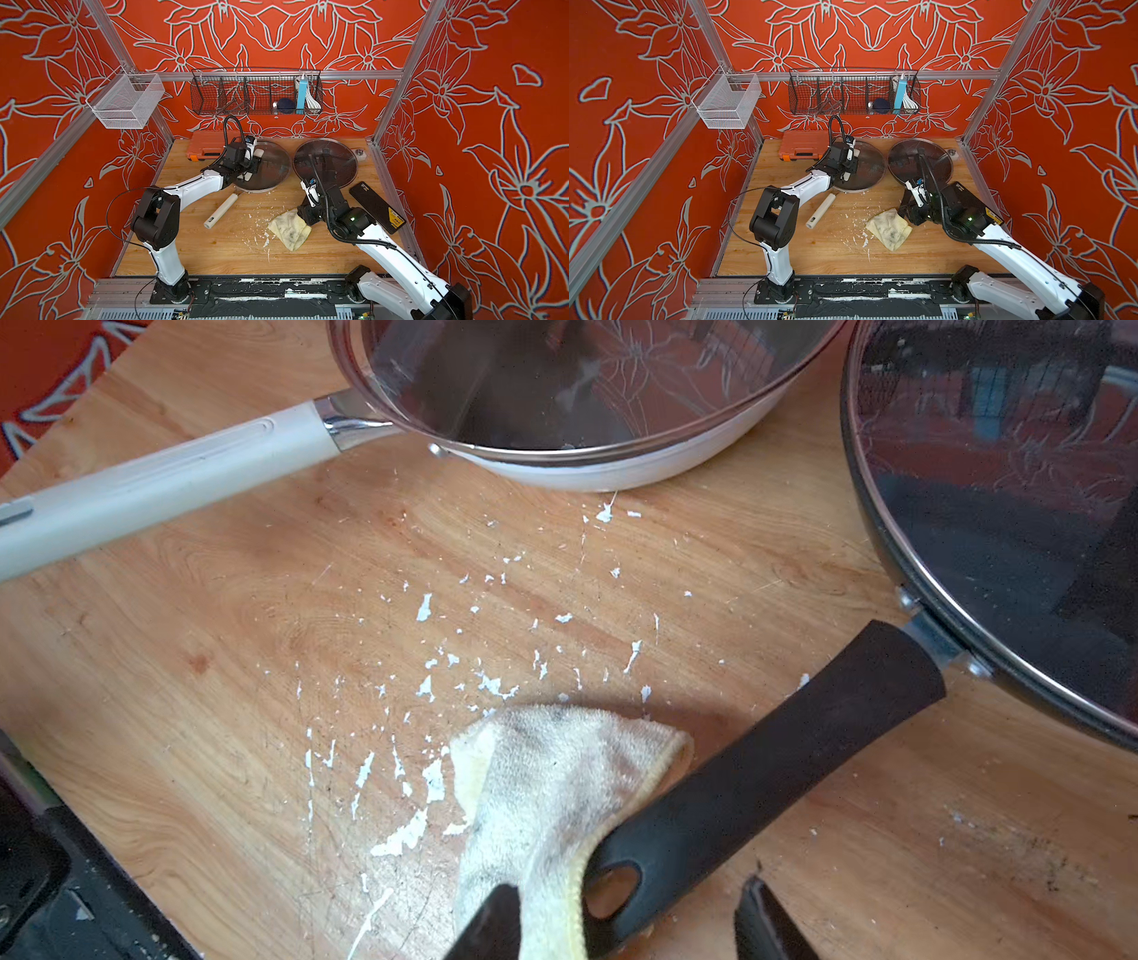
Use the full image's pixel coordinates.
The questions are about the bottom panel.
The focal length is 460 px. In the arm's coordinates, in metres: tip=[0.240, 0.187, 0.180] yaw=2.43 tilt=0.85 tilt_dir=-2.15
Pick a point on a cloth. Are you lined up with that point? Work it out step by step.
Cloth: at (549, 770)
Where the gripper would land if it went straight down: (660, 884)
Error right in the picture ≈ -0.063 m
Error up in the picture ≈ 0.043 m
Picture right, in the arm's axes = (cos(yaw), sin(yaw)) = (cos(2.43), sin(2.43)) = (-0.757, 0.653)
Picture up, in the arm's axes = (-sin(yaw), cos(yaw)) = (-0.653, -0.757)
Move = error right · picture right + error up · picture up = -0.063 · (-0.757, 0.653) + 0.043 · (-0.653, -0.757) = (0.020, -0.074) m
Target = tip + move = (0.240, 0.187) + (0.020, -0.074) = (0.260, 0.113) m
Length of the move = √(0.020² + (-0.074)²) = 0.077 m
Lined up (within 0.02 m)? 0.077 ≥ 0.02, so no
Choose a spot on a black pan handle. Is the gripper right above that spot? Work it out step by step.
Black pan handle: at (769, 755)
Where the gripper would land if it went straight down: (660, 884)
Error right in the picture ≈ 0.039 m
Error up in the picture ≈ 0.038 m
Picture right, in the arm's axes = (cos(yaw), sin(yaw)) = (cos(2.43), sin(2.43)) = (-0.757, 0.653)
Picture up, in the arm's axes = (-sin(yaw), cos(yaw)) = (-0.653, -0.757)
Move = error right · picture right + error up · picture up = 0.039 · (-0.757, 0.653) + 0.038 · (-0.653, -0.757) = (-0.054, -0.003) m
Target = tip + move = (0.240, 0.187) + (-0.054, -0.003) = (0.186, 0.184) m
Length of the move = √((-0.054)² + (-0.003)²) = 0.054 m
Lined up (within 0.02 m)? 0.054 ≥ 0.02, so no
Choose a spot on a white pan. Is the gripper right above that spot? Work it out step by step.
White pan: at (626, 472)
Where the gripper would land if it went straight down: (660, 884)
Error right in the picture ≈ -0.020 m
Error up in the picture ≈ 0.195 m
Picture right, in the arm's axes = (cos(yaw), sin(yaw)) = (cos(2.43), sin(2.43)) = (-0.757, 0.653)
Picture up, in the arm's axes = (-sin(yaw), cos(yaw)) = (-0.653, -0.757)
Move = error right · picture right + error up · picture up = -0.020 · (-0.757, 0.653) + 0.195 · (-0.653, -0.757) = (-0.112, -0.161) m
Target = tip + move = (0.240, 0.187) + (-0.112, -0.161) = (0.128, 0.026) m
Length of the move = √((-0.112)² + (-0.161)²) = 0.196 m
Lined up (within 0.02 m)? 0.196 ≥ 0.02, so no
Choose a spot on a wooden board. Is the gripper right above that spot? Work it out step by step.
Wooden board: at (202, 671)
Where the gripper would land if it went straight down: (660, 884)
Error right in the picture ≈ -0.342 m
Error up in the picture ≈ 0.115 m
Picture right, in the arm's axes = (cos(yaw), sin(yaw)) = (cos(2.43), sin(2.43)) = (-0.757, 0.653)
Picture up, in the arm's axes = (-sin(yaw), cos(yaw)) = (-0.653, -0.757)
Move = error right · picture right + error up · picture up = -0.342 · (-0.757, 0.653) + 0.115 · (-0.653, -0.757) = (0.184, -0.310) m
Target = tip + move = (0.240, 0.187) + (0.184, -0.310) = (0.424, -0.123) m
Length of the move = √(0.184² + (-0.310)²) = 0.360 m
Lined up (within 0.02 m)? 0.360 ≥ 0.02, so no
